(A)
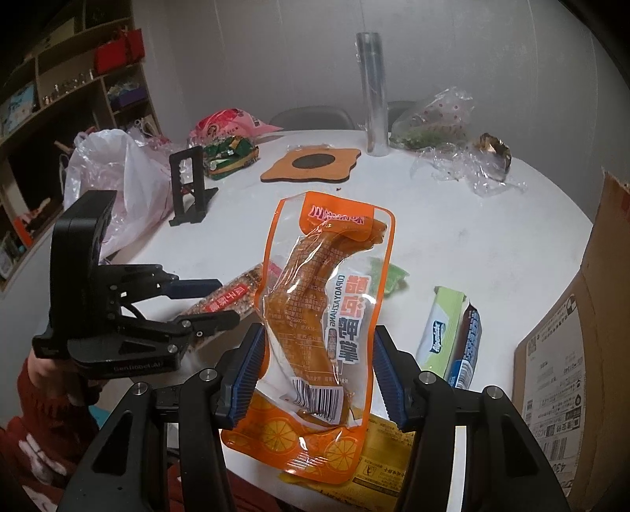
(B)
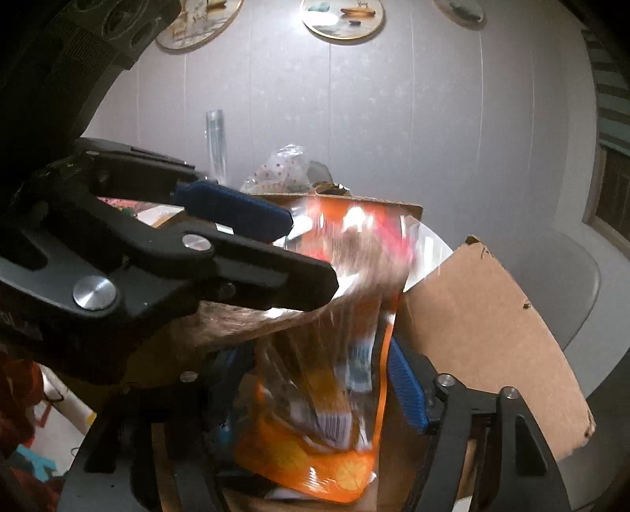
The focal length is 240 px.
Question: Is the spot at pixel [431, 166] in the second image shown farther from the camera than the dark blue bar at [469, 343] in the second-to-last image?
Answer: yes

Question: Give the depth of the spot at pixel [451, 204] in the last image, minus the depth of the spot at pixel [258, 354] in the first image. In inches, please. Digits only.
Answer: 41.3

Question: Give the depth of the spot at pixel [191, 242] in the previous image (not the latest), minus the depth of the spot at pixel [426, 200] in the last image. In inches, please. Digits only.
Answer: -31.6

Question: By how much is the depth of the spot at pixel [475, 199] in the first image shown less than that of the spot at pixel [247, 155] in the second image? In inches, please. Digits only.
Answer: 30.8

